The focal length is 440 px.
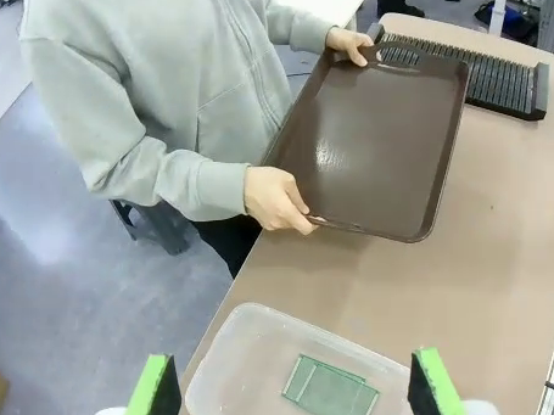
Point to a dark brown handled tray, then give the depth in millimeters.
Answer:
[373, 135], 713 millimeters

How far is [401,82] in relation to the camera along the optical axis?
760 mm

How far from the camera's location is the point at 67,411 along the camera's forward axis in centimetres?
158.5

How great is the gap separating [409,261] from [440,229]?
90mm

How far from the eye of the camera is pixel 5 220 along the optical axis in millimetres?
2228

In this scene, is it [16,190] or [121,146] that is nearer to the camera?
[121,146]

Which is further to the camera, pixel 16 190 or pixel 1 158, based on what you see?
pixel 1 158

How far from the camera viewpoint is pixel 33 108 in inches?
108.09

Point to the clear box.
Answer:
(223,357)

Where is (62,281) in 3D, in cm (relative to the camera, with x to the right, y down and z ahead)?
(-104.3, 35.1, 193.8)

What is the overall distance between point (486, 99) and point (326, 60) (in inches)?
15.76

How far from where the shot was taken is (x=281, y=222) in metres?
0.616

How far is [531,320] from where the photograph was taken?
66.6cm

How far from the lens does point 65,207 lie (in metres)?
2.181

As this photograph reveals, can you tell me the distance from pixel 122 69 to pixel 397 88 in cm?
47.1

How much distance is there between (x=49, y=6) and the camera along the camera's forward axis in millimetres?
476

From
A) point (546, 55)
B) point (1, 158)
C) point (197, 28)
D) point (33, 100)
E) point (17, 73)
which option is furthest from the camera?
point (17, 73)

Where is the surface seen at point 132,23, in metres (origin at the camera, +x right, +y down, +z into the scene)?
(-0.195, -0.246, 0.531)

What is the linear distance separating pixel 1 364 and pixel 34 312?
325mm
